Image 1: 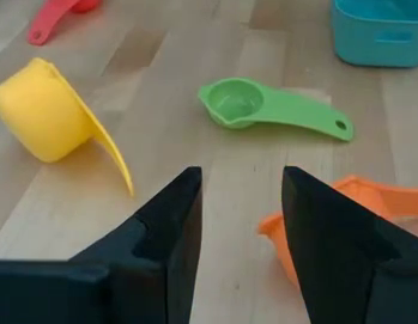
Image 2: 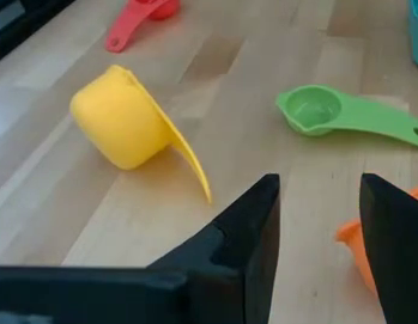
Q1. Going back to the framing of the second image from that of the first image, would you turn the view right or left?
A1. Left

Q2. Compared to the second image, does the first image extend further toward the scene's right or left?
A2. Right

